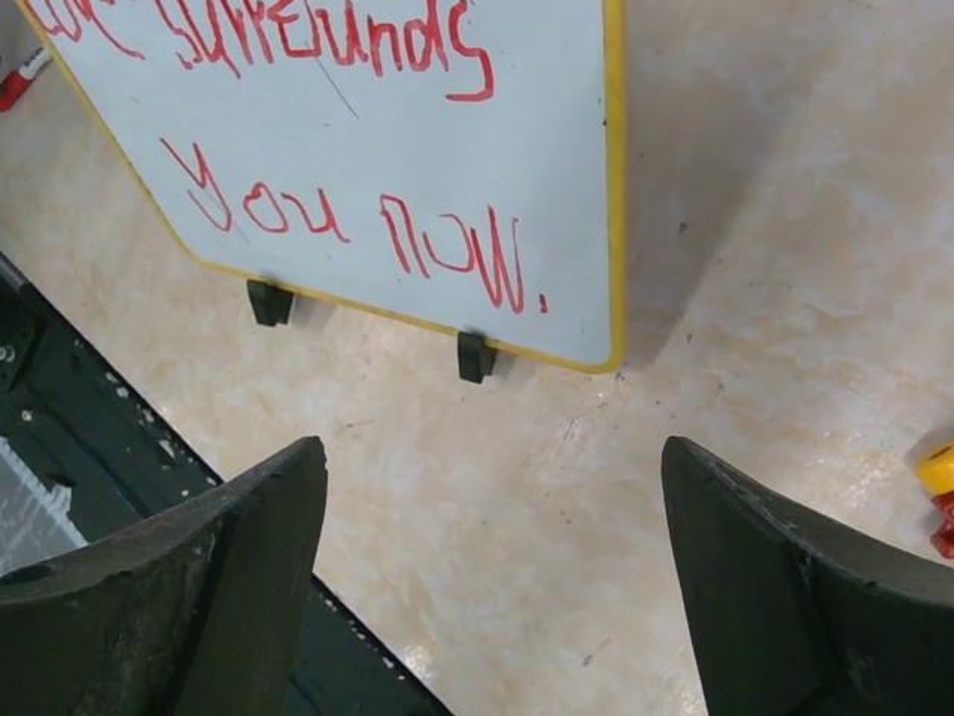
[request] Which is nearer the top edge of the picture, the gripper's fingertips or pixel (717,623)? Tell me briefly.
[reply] The gripper's fingertips are nearer the top of the picture than pixel (717,623).
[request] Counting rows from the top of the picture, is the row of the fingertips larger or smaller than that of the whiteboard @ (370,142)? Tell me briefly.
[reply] The row number is larger for the fingertips.
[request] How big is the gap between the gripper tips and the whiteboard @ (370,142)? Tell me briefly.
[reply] The whiteboard lies roughly 17.5 cm from the fingertips.
